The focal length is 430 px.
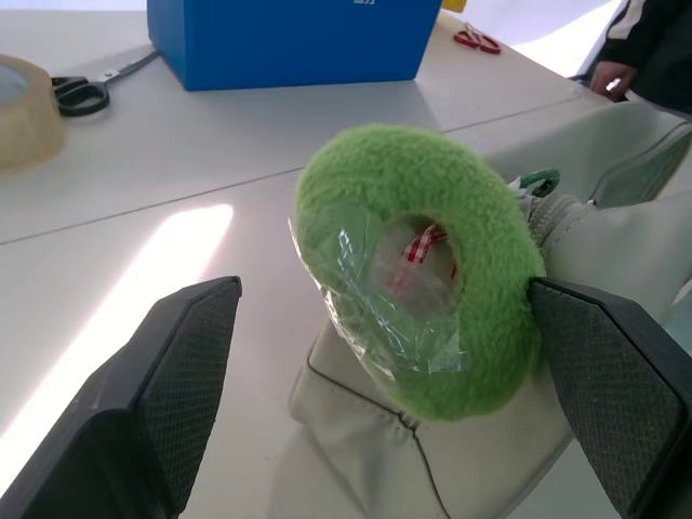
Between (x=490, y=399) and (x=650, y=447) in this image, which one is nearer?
(x=650, y=447)

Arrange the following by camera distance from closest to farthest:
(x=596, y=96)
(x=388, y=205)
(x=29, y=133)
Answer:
1. (x=388, y=205)
2. (x=29, y=133)
3. (x=596, y=96)

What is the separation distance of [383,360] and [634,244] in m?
0.072

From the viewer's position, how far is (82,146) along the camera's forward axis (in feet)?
1.062

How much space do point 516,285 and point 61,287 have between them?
0.242 meters

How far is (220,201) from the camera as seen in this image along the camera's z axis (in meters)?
0.312

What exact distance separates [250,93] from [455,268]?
397 mm

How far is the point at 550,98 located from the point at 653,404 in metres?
0.710

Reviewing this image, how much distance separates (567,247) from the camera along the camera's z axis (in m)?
0.114

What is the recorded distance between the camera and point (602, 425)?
7.2 cm

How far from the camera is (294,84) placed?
0.466 metres

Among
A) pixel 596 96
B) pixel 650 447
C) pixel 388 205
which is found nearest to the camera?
pixel 650 447

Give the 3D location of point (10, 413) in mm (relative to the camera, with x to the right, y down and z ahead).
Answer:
(-151, 68, 189)

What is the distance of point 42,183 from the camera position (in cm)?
28.8

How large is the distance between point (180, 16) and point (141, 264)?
23.6 centimetres

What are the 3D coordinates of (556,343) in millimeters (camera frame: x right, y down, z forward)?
(43, 17, 88)

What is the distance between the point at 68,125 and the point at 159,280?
7.25 inches

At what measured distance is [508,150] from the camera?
164 mm

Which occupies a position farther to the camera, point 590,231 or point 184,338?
point 590,231

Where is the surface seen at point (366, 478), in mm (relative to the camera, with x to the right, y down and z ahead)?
(7, 82, 161)

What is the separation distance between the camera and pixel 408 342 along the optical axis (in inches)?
3.91

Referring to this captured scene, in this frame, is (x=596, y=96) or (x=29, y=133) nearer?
(x=29, y=133)

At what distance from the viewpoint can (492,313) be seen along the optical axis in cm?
9.7
